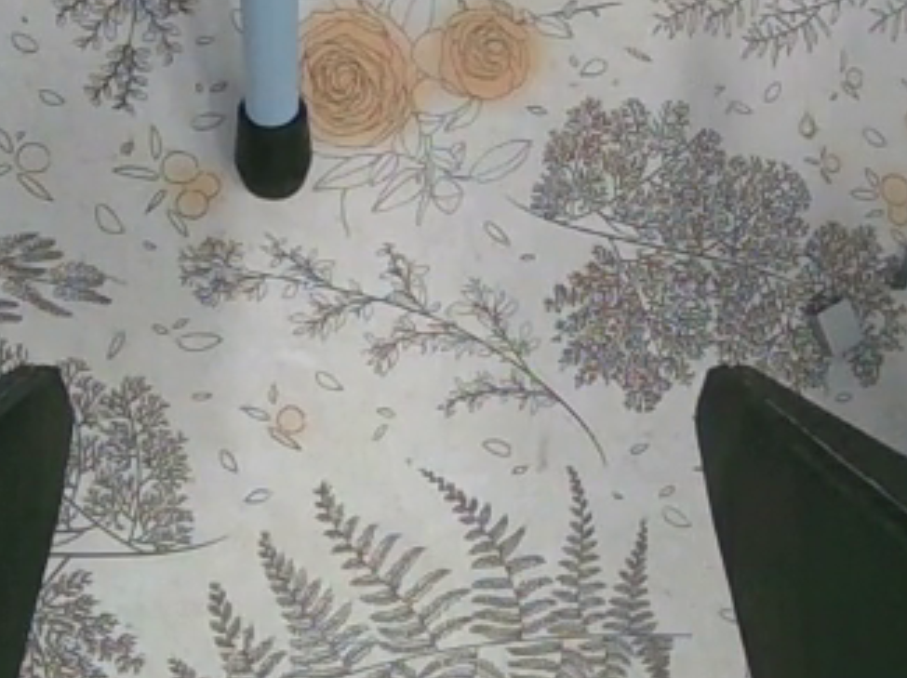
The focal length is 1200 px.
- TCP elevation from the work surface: 0.172 m
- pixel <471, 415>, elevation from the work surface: 0.000 m
